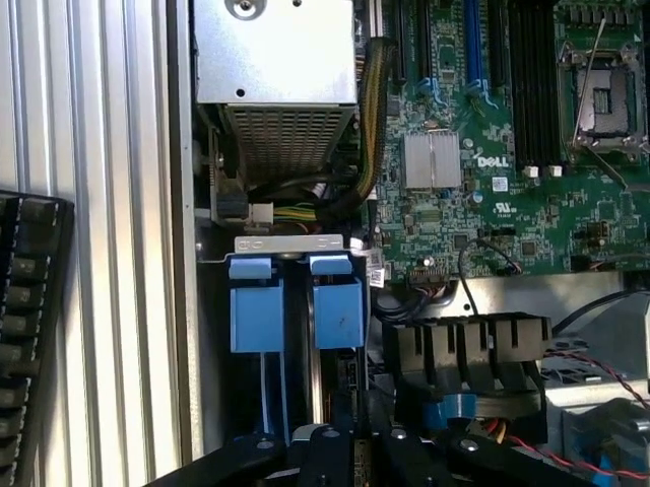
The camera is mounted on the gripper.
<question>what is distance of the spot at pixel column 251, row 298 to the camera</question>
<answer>6.3 inches</answer>
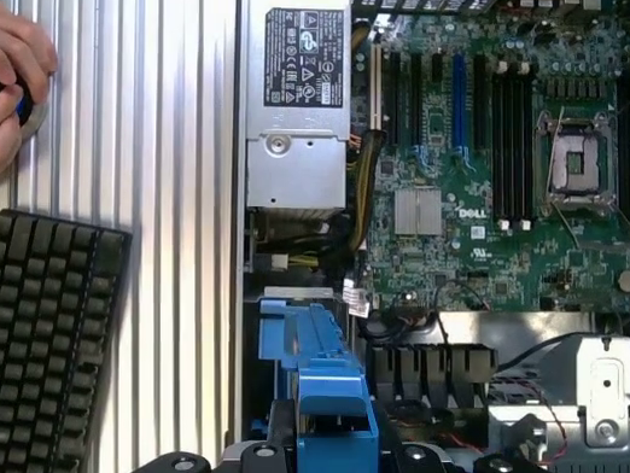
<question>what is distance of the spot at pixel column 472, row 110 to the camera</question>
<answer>18.0 inches</answer>
